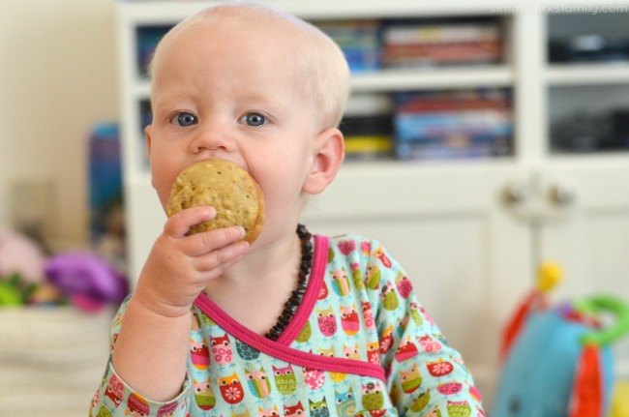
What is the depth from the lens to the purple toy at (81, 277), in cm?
200.7
